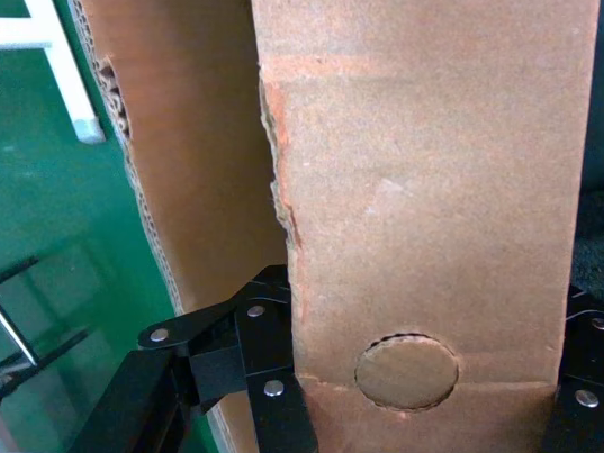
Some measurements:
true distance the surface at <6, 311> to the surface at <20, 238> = 16.2 centimeters
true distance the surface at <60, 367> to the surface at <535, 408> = 109.9 centimeters
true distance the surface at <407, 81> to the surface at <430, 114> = 0.7 centimeters
